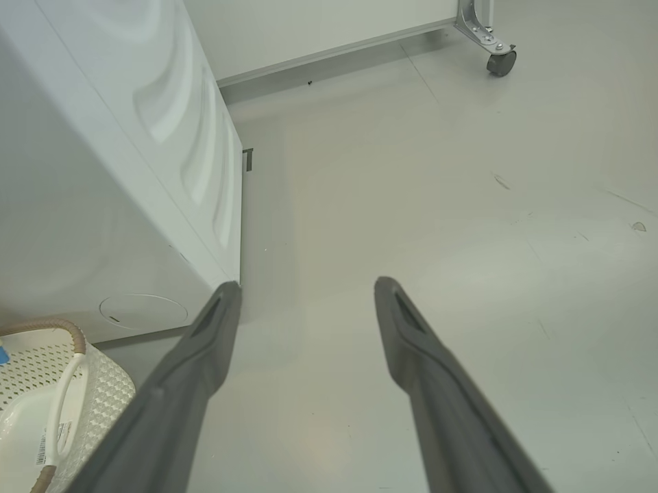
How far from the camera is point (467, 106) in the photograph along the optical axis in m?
0.729

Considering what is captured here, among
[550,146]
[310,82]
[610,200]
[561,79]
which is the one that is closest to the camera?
[610,200]

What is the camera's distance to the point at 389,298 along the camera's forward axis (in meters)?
0.103

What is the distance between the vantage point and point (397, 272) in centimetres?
51.8

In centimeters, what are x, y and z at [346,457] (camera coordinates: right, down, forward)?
(1.9, 24.2, 38.8)

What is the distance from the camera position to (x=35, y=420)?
46.3 centimetres

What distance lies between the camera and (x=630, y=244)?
1.585ft

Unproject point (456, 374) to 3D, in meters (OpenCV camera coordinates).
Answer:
(0.029, 0.030, 0.080)

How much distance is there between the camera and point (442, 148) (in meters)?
0.665

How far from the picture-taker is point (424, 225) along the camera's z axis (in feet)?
1.847

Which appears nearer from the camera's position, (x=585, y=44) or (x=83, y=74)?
(x=83, y=74)

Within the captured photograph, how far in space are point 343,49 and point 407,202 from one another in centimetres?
46.6

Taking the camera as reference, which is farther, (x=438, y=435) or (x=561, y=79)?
(x=561, y=79)

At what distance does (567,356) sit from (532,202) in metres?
0.250

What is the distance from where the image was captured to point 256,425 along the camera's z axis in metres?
0.423

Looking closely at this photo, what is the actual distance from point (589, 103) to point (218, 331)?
2.779ft

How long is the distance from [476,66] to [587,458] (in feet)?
2.603

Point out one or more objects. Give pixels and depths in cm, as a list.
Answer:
- washing machine (76,172): 25.8 cm
- basket (104,383): 38.8 cm
- grey floor (488,206): 56.6 cm
